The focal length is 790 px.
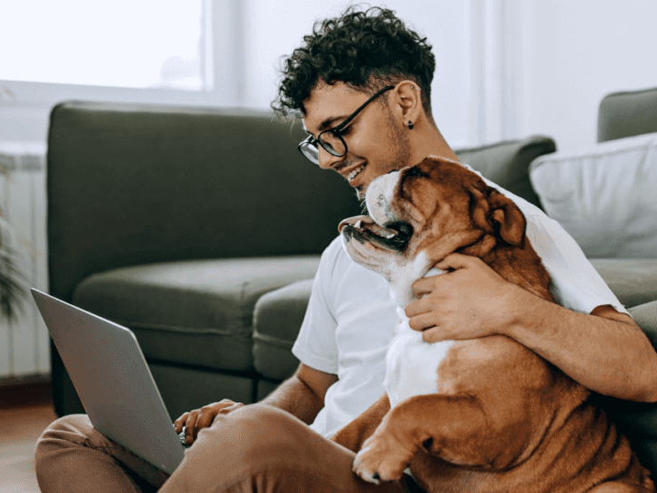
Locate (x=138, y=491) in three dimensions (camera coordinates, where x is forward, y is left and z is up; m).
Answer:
(1.28, 0.31, -0.40)

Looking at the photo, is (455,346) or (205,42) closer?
(455,346)

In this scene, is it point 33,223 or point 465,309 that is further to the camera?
point 33,223

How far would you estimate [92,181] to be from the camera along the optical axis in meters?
2.78

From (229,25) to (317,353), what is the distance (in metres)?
3.03

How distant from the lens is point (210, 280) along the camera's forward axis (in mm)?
2278

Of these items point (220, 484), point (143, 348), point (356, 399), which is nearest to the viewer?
point (220, 484)

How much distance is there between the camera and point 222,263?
2631mm

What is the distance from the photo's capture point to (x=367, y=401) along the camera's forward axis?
4.26 feet

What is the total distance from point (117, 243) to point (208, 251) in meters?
0.32

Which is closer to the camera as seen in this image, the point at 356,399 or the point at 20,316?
the point at 356,399

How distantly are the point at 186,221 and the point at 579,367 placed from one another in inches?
82.0

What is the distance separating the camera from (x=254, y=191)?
9.69 feet

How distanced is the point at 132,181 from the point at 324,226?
73 centimetres

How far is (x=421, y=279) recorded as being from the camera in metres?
1.09

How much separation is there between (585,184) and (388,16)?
1.11 m

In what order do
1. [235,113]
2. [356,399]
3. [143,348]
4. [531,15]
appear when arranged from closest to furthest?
[356,399] → [143,348] → [235,113] → [531,15]

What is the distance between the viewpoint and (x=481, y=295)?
3.29 ft

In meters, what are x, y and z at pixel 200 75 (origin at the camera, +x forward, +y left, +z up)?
(4.13, 0.67, 0.89)

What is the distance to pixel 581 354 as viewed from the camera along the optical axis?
3.19ft

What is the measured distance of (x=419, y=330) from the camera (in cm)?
106

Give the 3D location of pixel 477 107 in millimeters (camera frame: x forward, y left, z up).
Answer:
(3879, -736, 684)

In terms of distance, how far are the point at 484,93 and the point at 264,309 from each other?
227 centimetres
